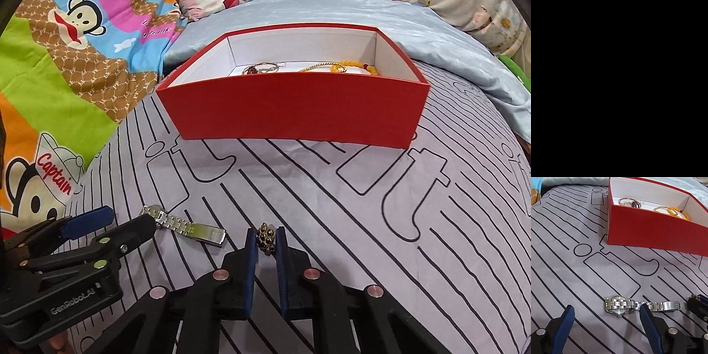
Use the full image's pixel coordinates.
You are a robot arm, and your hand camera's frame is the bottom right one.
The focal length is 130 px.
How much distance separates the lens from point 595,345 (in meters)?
0.11

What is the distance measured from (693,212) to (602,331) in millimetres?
344

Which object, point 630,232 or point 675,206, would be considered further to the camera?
point 675,206

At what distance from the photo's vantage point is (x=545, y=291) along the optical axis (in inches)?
5.06

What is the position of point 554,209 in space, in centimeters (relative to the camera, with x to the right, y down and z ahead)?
(-13.2, -11.9, 22.5)

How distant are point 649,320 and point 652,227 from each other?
0.12 metres

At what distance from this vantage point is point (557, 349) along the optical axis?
2.44 inches

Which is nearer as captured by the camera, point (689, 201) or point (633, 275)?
point (633, 275)

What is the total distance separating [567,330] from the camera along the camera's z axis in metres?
0.09

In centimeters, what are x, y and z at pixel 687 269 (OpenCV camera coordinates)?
(11.0, 0.5, 18.8)

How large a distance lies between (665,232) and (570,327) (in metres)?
0.17

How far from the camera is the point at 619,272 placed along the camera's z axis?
163 millimetres

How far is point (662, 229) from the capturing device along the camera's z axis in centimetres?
16.7

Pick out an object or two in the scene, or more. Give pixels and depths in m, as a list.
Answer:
- red box (658, 234): 0.174 m
- silver watch (627, 306): 0.135 m

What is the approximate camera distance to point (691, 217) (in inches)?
11.49

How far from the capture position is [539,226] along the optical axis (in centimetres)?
18.8

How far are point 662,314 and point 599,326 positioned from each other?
77 millimetres

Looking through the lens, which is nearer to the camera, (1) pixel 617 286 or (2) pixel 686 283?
(1) pixel 617 286
